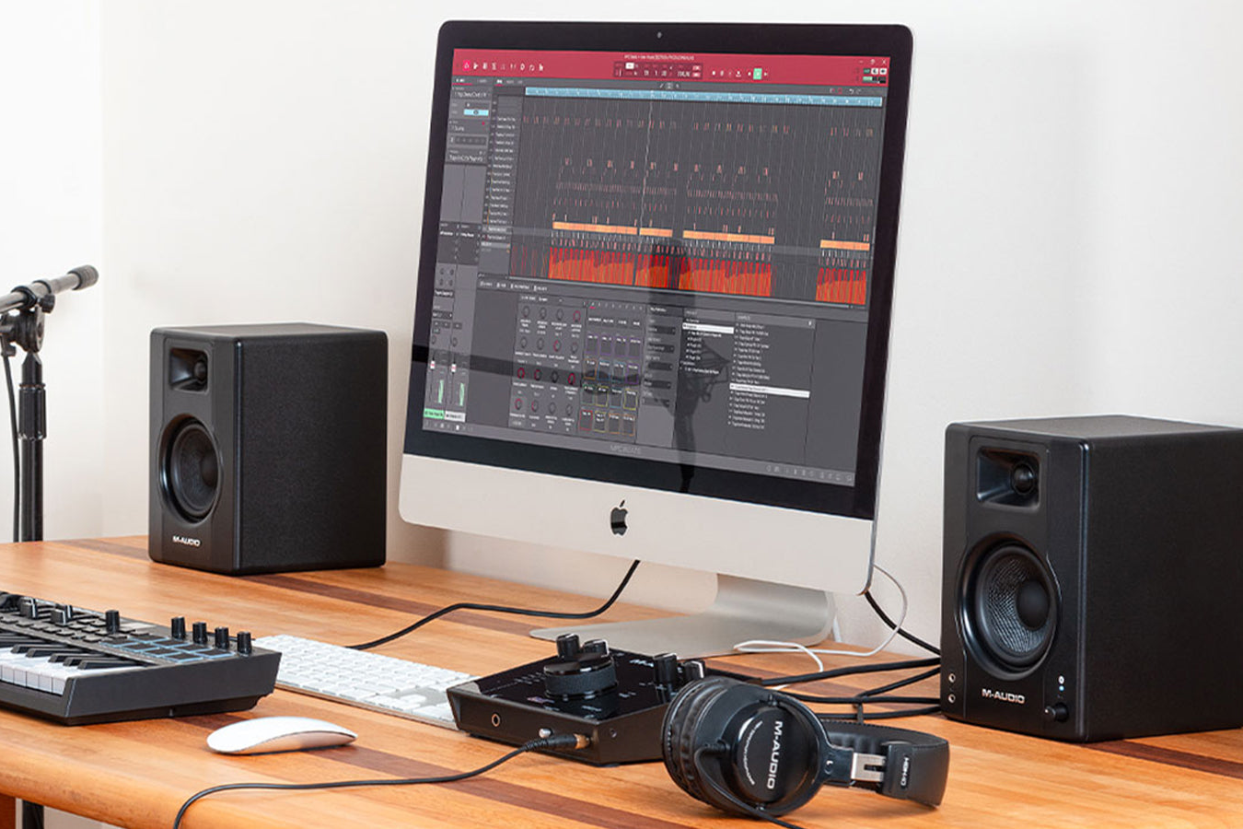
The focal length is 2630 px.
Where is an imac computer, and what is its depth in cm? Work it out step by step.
Location: (661, 306)
Endpoints: (648, 27), (683, 655)
Apparent size = √((683 − 648)² + (655 − 27)²) = 629 px
Real size ≈ 50.8 cm
Depth = focal length × real size / apparent size = 2630 × 50.8 / 629 = 212.4 cm
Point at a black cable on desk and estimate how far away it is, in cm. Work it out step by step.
Location: (398, 782)
Endpoints: (177, 811), (586, 743)
Apparent size = √((586 − 177)² + (811 − 743)²) = 415 px
Real size ≈ 27.7 cm
Depth = focal length × real size / apparent size = 2630 × 27.7 / 415 = 175.5 cm
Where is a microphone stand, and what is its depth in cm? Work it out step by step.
Location: (31, 390)
Endpoints: (22, 286), (28, 540)
Apparent size = √((28 − 22)² + (540 − 286)²) = 254 px
Real size ≈ 25.4 cm
Depth = focal length × real size / apparent size = 2630 × 25.4 / 254 = 263.0 cm
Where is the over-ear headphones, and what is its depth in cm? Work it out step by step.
Location: (788, 751)
Endpoints: (661, 736), (945, 772)
Apparent size = √((945 − 661)² + (772 − 736)²) = 286 px
Real size ≈ 17.9 cm
Depth = focal length × real size / apparent size = 2630 × 17.9 / 286 = 164.6 cm
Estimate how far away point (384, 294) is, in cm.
266.2
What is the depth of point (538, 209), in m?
2.21
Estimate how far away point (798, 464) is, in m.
2.04
